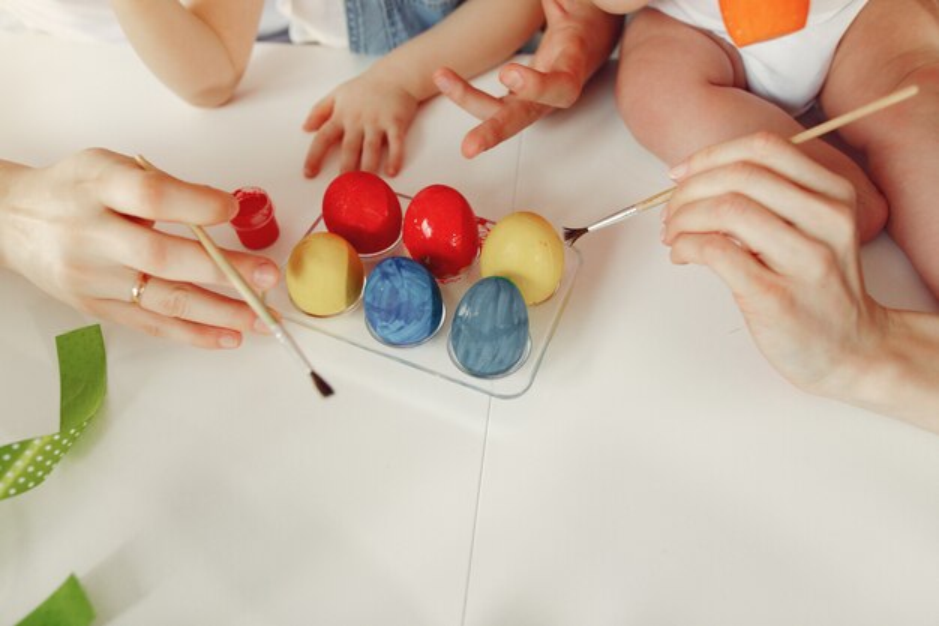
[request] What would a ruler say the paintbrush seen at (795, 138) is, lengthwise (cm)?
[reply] 18.7
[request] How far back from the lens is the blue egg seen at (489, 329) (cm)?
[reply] 52.2
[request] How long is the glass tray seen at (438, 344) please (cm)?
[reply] 16.1
